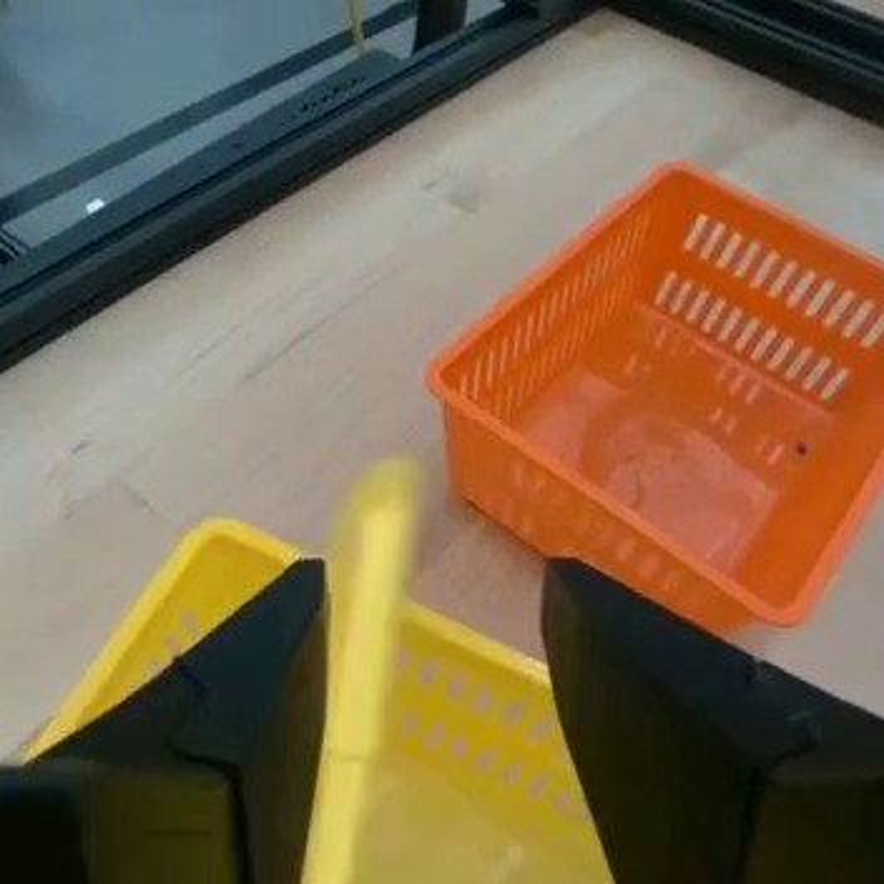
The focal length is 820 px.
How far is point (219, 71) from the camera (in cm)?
199.6
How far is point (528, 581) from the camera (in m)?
0.25
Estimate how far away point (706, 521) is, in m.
0.27
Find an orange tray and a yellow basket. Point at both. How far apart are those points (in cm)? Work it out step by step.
Orange tray: pixel (689, 390), depth ≈ 30.3 cm
Yellow basket: pixel (480, 837), depth ≈ 20.5 cm
Offset in the image plane ≈ 15.2 cm
Depth offset = 30.3 − 20.5 = 9.8 cm
Straight-line distance = √(offset in the image plane² + depth offset²) = √(15.2² + 9.8²) = 18.1 cm
